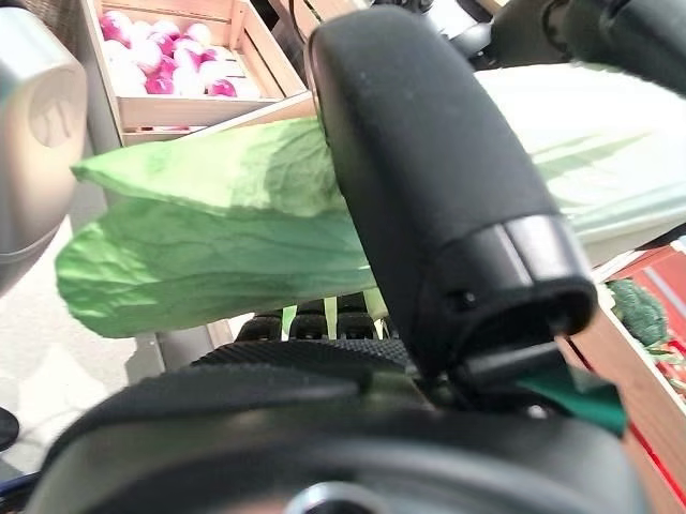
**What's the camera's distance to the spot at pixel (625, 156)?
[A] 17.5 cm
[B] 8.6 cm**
[B]

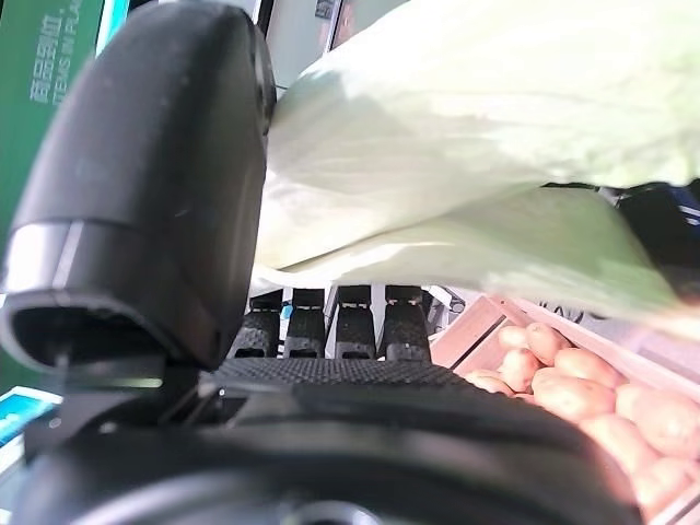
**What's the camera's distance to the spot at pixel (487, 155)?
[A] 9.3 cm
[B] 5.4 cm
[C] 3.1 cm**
[A]

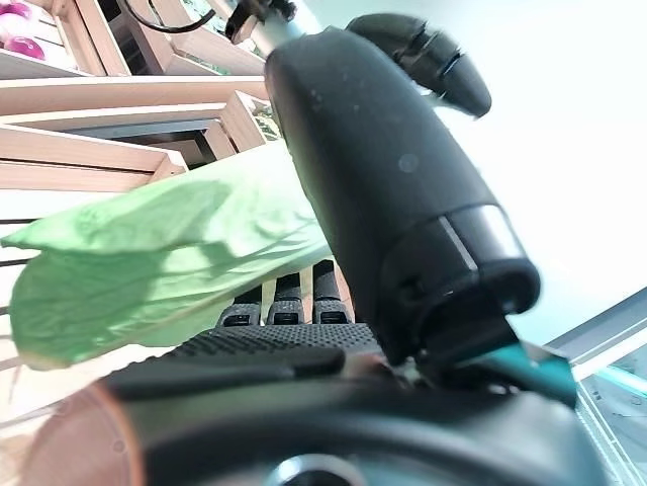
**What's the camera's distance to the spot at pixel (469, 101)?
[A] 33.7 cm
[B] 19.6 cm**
[B]

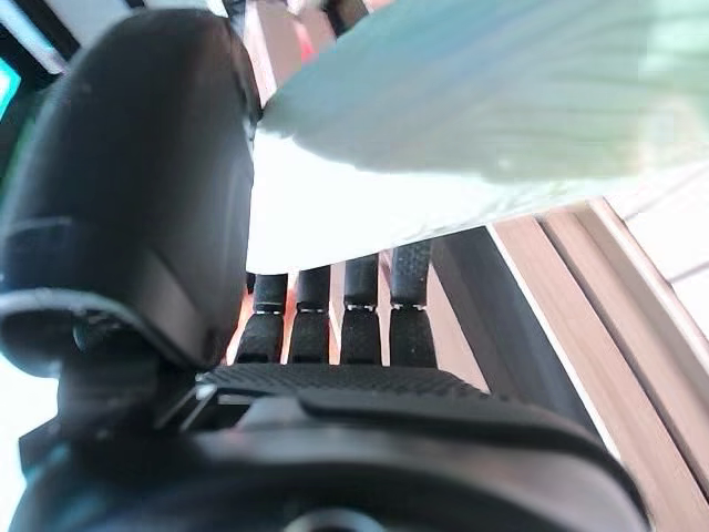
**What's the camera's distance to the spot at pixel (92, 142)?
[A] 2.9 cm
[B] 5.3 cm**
[B]

